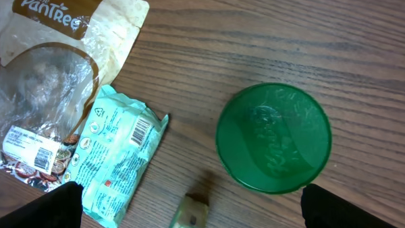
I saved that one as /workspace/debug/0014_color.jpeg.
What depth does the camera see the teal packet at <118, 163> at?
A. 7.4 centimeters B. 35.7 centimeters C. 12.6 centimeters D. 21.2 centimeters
D
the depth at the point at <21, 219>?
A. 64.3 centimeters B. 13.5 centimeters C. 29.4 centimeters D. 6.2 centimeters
D
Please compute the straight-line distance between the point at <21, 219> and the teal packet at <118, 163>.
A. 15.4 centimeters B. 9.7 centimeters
A
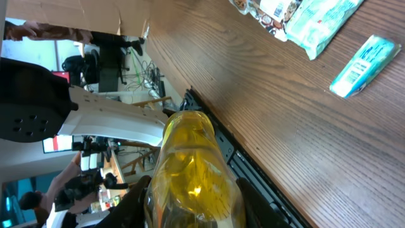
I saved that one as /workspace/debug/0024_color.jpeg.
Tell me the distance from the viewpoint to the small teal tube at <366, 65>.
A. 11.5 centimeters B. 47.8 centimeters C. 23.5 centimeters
C
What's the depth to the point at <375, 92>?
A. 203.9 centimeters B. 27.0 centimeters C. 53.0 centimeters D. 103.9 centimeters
B
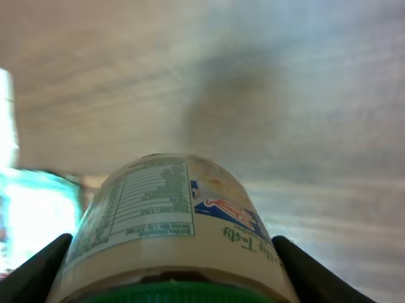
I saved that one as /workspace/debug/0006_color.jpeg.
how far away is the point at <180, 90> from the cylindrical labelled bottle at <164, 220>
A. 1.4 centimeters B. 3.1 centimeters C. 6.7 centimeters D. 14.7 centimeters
D
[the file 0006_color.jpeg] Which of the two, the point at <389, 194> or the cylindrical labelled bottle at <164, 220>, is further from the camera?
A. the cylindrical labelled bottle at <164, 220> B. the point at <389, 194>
B
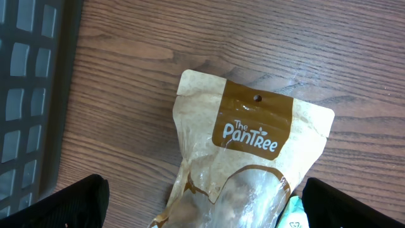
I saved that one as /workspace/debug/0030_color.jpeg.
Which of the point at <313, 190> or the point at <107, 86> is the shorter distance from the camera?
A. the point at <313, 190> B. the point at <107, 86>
A
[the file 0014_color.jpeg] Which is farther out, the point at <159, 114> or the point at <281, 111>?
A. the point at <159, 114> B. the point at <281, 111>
A
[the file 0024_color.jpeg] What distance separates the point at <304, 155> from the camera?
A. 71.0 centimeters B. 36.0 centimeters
B
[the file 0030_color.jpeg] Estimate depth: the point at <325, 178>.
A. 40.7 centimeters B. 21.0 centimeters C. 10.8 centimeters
B
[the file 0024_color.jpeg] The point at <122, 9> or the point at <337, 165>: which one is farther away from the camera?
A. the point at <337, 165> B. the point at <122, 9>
B
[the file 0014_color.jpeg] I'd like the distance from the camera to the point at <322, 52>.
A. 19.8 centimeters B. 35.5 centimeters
A
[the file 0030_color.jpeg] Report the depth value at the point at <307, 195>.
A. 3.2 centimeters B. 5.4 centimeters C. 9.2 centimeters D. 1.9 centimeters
C
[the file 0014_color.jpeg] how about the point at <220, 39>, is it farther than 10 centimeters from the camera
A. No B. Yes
B
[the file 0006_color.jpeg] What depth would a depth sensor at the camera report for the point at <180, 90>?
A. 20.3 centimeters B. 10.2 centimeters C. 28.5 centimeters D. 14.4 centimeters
A
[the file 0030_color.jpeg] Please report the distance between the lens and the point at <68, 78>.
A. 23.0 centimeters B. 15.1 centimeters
A
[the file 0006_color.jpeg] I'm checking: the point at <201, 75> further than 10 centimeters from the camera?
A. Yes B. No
A
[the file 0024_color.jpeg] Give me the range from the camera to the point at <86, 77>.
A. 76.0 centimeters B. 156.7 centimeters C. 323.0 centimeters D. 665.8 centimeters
C
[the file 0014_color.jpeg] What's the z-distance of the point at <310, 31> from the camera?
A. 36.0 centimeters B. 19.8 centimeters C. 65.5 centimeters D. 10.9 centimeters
B
